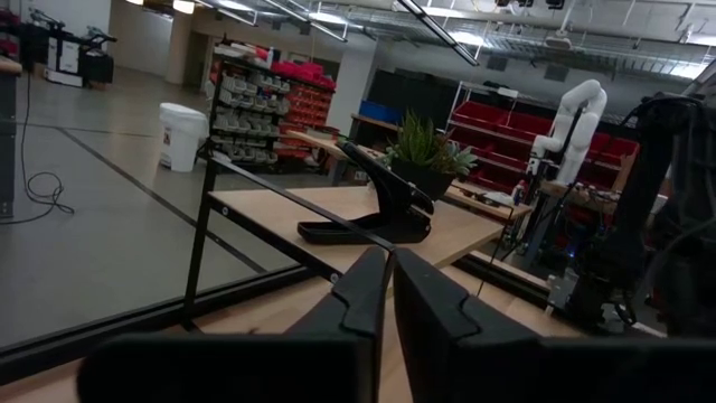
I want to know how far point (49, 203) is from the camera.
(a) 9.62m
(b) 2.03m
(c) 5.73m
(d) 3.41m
b

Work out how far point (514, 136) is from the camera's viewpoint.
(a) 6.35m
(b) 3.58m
b

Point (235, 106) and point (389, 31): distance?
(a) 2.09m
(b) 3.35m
a

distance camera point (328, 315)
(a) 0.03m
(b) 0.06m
b

